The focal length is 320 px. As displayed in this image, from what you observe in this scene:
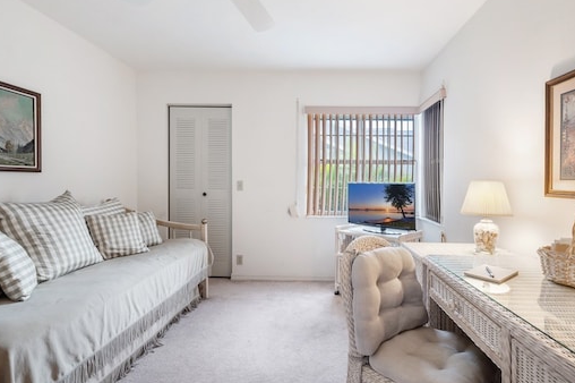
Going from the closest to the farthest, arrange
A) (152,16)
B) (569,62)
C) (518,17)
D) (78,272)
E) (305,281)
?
1. (569,62)
2. (518,17)
3. (78,272)
4. (152,16)
5. (305,281)

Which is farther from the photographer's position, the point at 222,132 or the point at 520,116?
the point at 222,132

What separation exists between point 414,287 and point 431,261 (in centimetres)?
19

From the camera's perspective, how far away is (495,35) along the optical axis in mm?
2069

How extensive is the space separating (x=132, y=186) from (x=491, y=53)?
12.6 ft

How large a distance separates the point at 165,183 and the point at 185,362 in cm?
237

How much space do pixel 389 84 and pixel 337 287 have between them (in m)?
2.40

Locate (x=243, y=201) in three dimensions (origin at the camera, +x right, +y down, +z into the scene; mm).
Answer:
(-508, 114, 3928)

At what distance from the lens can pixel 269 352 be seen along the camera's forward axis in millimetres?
2254

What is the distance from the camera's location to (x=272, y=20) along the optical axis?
2.20 meters

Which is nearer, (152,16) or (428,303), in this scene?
(428,303)

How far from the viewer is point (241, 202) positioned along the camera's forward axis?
3.93m

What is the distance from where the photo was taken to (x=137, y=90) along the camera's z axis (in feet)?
13.2

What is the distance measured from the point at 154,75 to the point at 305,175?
2156 millimetres

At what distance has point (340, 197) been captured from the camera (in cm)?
387

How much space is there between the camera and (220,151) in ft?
13.1

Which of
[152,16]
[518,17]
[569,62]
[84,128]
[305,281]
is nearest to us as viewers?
[569,62]

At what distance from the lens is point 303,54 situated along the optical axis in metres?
3.29

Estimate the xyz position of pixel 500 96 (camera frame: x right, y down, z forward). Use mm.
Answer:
(1404, -621, 2019)

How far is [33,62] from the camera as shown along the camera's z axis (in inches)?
104

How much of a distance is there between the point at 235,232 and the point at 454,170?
2495mm

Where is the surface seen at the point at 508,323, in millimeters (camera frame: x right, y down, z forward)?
(664, 395, 921)

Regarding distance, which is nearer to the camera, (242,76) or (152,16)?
(152,16)
